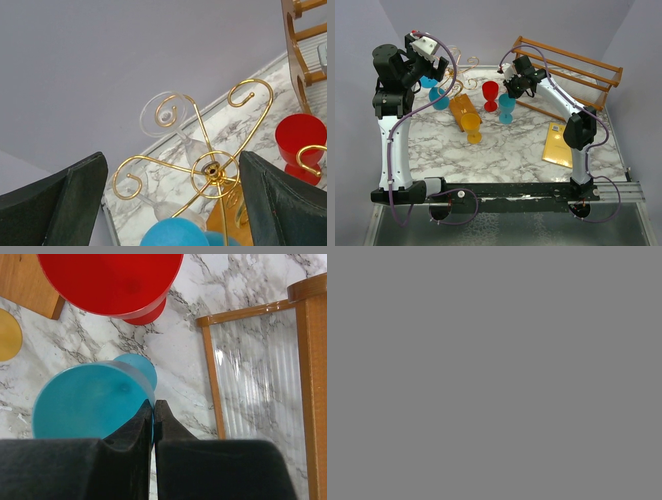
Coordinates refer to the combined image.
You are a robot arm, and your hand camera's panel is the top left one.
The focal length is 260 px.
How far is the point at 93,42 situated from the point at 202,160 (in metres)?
0.352

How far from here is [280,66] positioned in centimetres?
72.8

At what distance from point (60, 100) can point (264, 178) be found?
0.553 m

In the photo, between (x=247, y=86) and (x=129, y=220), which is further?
(x=247, y=86)

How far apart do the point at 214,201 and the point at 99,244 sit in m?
0.315

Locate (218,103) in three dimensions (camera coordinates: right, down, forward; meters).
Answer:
(0.162, -0.057, 0.762)

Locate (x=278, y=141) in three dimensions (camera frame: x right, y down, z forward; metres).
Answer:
(0.199, 0.031, 0.435)

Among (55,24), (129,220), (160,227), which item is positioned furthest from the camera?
(129,220)

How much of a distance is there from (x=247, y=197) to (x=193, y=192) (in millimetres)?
527

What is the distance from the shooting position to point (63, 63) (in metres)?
0.535

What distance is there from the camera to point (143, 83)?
25.28 inches

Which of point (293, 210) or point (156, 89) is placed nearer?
point (293, 210)

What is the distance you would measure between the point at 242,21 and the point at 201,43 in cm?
11.9

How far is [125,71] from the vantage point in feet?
1.975

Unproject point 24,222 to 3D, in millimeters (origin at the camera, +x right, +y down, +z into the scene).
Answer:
(-39, 28, 76)

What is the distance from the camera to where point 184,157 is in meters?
0.710

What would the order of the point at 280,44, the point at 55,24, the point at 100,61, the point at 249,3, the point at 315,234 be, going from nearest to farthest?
the point at 315,234 → the point at 55,24 → the point at 100,61 → the point at 249,3 → the point at 280,44

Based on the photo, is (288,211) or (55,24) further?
(55,24)

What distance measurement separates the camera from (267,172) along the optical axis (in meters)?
0.103

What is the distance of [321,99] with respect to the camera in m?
0.609

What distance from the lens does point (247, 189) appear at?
0.434 ft

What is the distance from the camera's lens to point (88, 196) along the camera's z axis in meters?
0.123

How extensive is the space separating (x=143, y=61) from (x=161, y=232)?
429 millimetres
